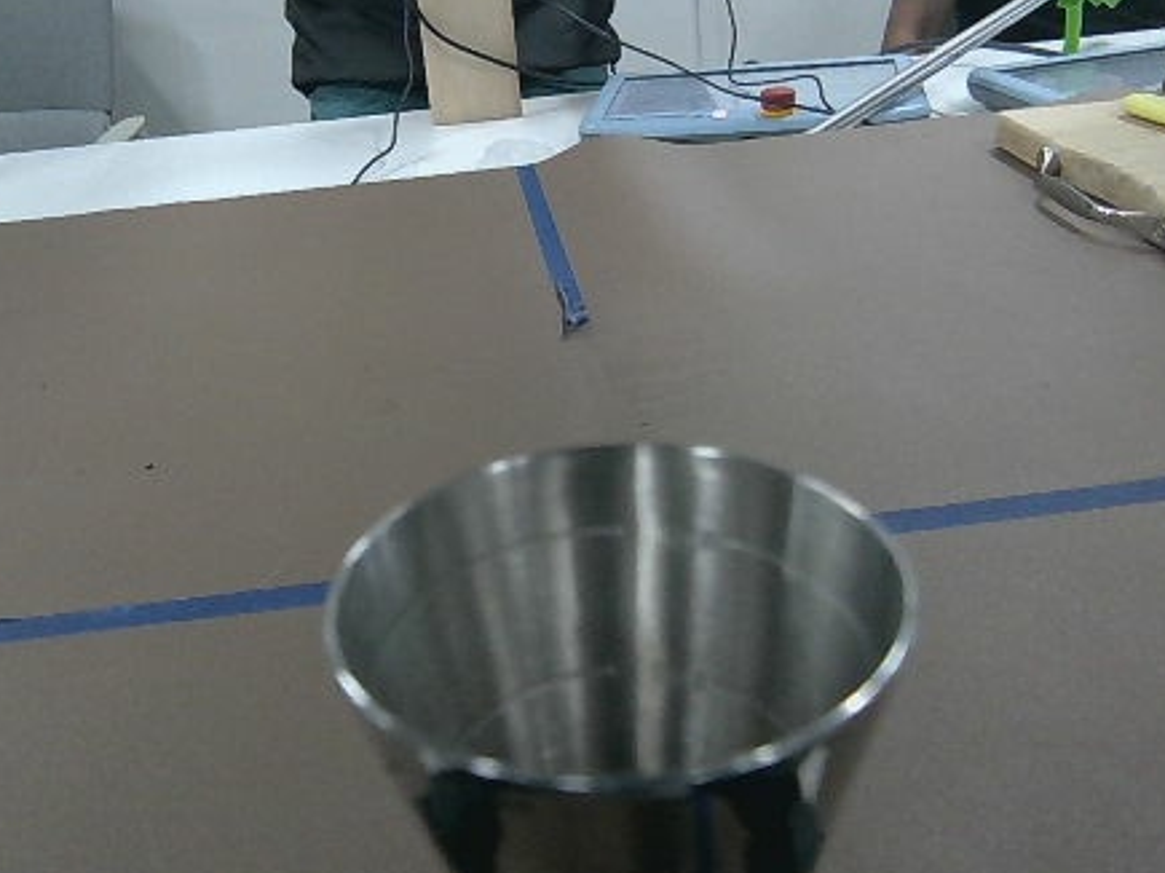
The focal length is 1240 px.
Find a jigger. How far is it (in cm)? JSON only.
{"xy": [617, 660], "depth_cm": 12.9}
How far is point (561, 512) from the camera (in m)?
0.124
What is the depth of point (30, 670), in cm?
29.9
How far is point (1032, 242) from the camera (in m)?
0.503
